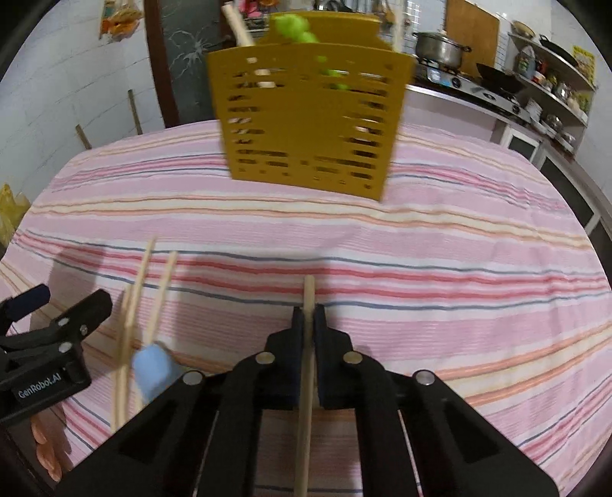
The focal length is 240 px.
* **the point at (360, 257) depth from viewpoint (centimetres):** 16
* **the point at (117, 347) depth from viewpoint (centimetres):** 11
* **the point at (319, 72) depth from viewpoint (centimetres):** 13
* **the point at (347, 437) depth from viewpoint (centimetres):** 9
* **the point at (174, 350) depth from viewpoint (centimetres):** 12
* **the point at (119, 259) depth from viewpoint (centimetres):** 16
